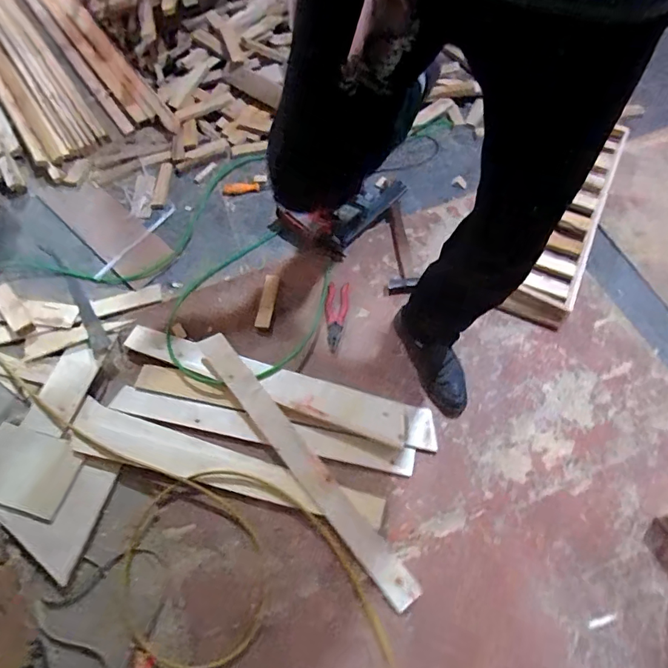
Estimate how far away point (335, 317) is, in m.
1.14
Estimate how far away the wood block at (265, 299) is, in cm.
117.3
